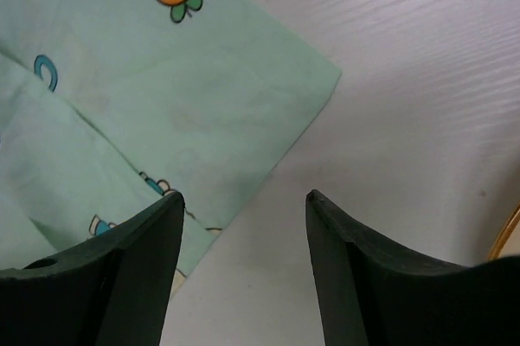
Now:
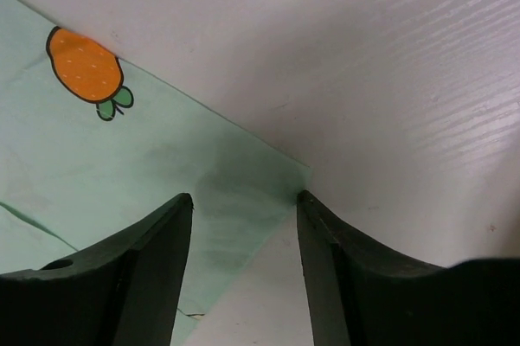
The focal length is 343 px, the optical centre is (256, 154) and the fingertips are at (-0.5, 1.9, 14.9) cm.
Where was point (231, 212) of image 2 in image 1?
[262, 121]
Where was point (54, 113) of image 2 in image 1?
[134, 15]
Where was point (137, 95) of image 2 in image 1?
out of view
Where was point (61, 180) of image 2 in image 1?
[126, 83]
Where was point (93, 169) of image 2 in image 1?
[155, 71]
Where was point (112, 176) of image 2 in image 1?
[169, 76]
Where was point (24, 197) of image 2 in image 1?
[89, 97]
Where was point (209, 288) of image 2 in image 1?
[230, 201]
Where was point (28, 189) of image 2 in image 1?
[95, 88]
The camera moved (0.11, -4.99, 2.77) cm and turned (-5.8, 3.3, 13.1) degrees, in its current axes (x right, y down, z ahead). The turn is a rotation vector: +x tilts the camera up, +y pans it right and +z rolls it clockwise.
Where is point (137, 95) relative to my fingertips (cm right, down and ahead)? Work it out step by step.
In image 1: out of view, so can't triangulate
Depth by eye ≈ 14.4 cm
Right of the camera = (x - centre x) · depth / focal length = (137 - 256) · 14.4 / 343 = -5.0 cm
Down from the camera = (y - centre y) · depth / focal length = (95 - 154) · 14.4 / 343 = -2.5 cm
Offset = (right, down, depth) - fingertips = (-5.0, -2.5, 14.4) - (-0.5, 1.9, 14.9) = (-4.5, -4.4, -0.5) cm
Between the fingers? no
